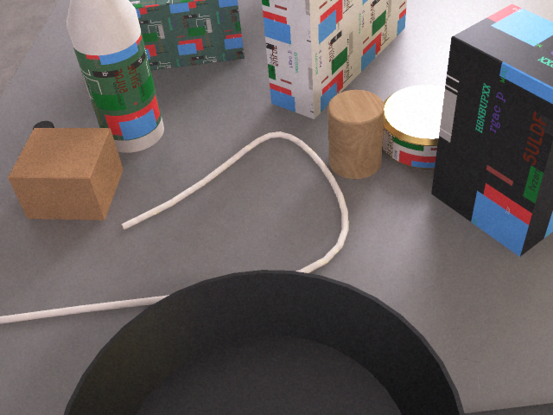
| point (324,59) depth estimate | 0.637 meters |
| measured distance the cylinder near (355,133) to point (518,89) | 0.151 meters |
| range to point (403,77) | 0.704 meters |
